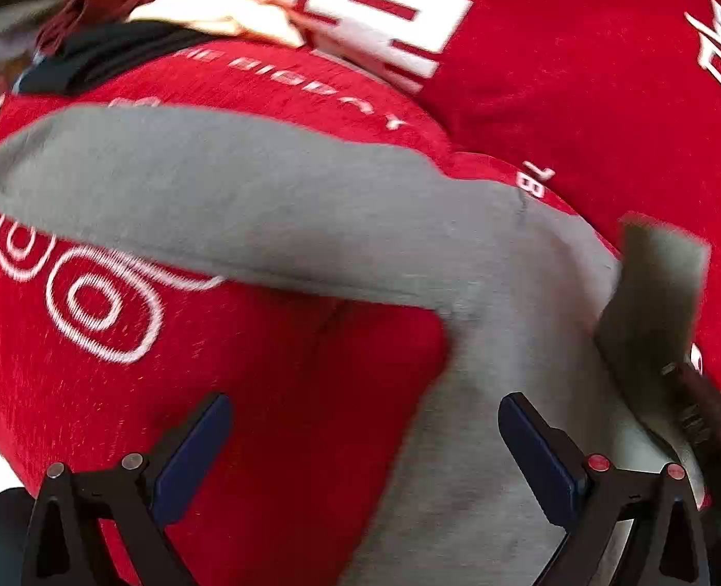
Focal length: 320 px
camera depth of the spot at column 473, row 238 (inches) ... 8
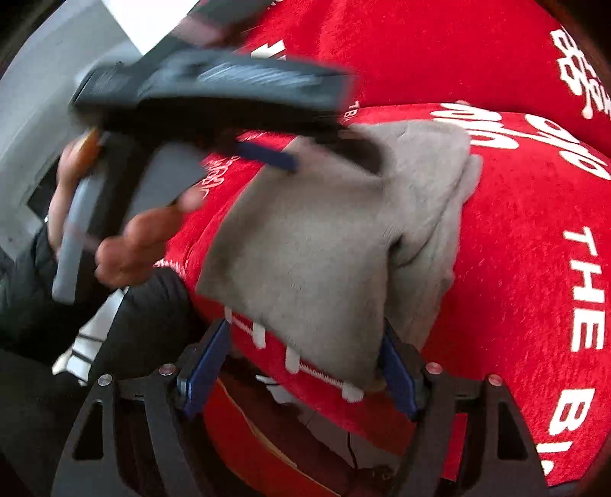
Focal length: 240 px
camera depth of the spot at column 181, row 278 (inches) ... 15
